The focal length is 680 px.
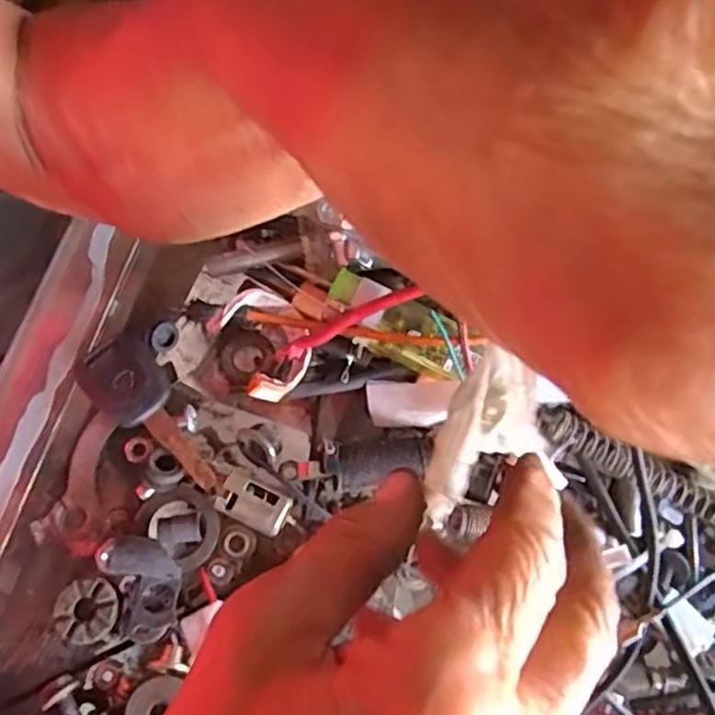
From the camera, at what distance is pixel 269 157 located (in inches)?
5.55

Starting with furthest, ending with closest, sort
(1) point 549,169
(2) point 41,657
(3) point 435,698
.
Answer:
(2) point 41,657 → (3) point 435,698 → (1) point 549,169

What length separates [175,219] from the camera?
0.685 feet

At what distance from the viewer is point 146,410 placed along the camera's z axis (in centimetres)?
26.3

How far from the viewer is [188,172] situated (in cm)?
17.8

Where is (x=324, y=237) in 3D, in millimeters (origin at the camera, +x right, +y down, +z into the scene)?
(-13, -49, 278)

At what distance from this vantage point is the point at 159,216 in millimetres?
214

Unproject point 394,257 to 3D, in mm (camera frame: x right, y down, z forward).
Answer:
(4, -11, 77)

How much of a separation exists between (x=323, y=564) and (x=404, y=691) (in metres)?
0.042

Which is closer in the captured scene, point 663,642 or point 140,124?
point 140,124

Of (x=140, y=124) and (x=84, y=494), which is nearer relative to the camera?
(x=140, y=124)

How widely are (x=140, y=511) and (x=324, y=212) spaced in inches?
5.45

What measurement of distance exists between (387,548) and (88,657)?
0.474 ft

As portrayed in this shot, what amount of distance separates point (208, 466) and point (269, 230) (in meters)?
0.102

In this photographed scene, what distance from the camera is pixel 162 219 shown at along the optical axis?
0.699 ft

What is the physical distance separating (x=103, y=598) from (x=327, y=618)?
12.5 centimetres

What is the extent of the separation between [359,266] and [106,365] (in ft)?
0.353

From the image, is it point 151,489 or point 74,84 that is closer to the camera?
point 74,84

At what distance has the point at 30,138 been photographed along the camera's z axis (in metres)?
0.233

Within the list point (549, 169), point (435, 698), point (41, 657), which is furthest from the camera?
point (41, 657)

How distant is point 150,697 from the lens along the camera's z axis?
0.760 ft

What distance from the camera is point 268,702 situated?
12.9 centimetres

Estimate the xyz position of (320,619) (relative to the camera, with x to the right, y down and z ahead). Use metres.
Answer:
(-0.008, 0.058, 0.152)
